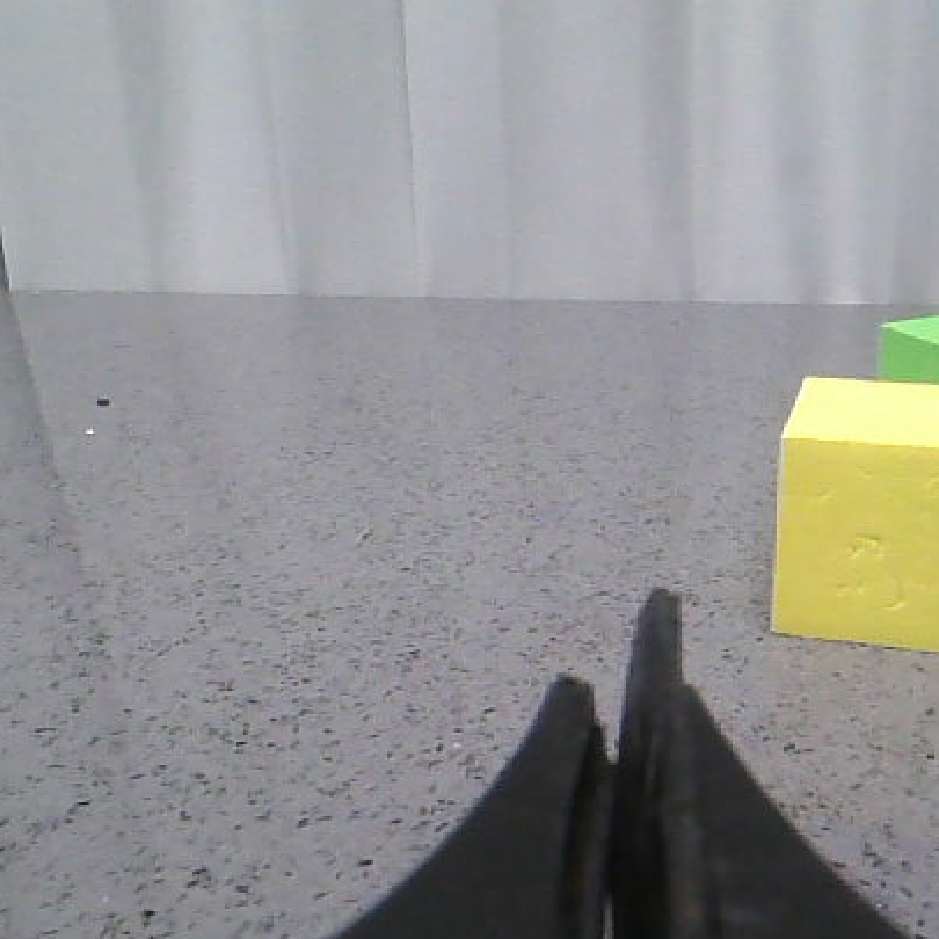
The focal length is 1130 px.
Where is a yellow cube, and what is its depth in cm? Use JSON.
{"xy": [893, 476], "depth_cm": 30.6}
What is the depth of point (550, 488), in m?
0.44
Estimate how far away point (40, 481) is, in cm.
45.6
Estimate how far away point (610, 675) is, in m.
0.31
